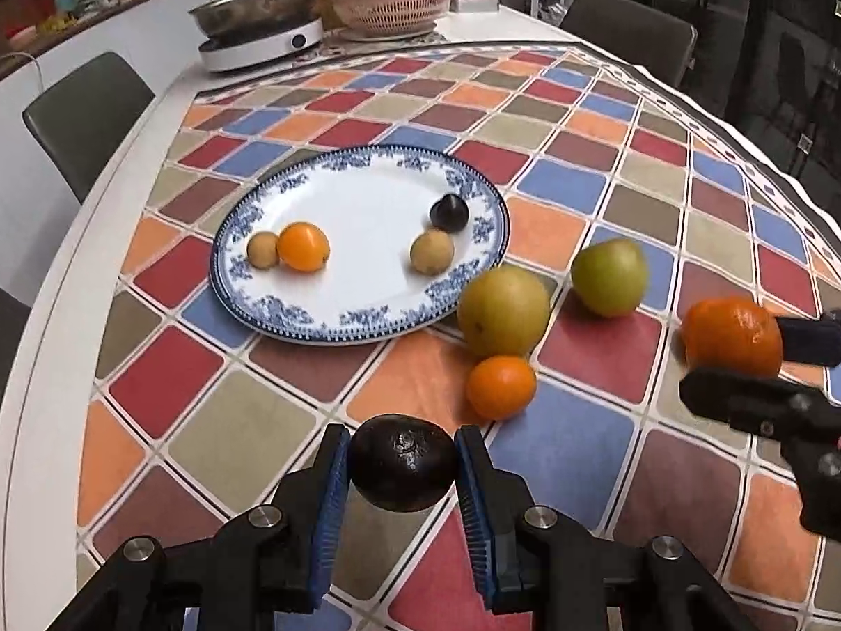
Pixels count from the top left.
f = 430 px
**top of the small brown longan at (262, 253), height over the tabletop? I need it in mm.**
25 mm

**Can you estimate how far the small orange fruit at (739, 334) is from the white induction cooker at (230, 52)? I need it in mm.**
811 mm

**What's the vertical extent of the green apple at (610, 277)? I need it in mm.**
46 mm

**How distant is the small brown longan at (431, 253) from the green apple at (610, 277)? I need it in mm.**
109 mm

